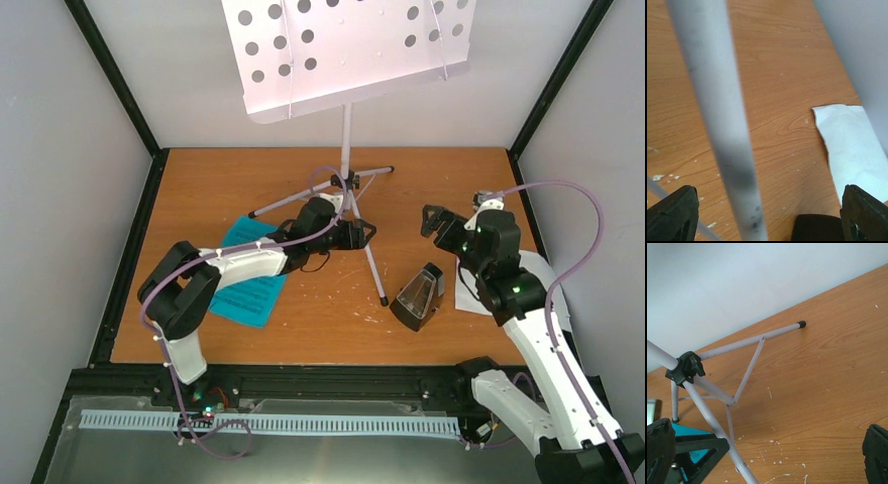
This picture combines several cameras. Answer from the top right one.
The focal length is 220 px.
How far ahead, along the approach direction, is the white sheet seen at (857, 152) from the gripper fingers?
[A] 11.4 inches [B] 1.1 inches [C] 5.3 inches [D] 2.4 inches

[A]

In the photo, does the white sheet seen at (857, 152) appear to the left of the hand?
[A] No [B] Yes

[A]

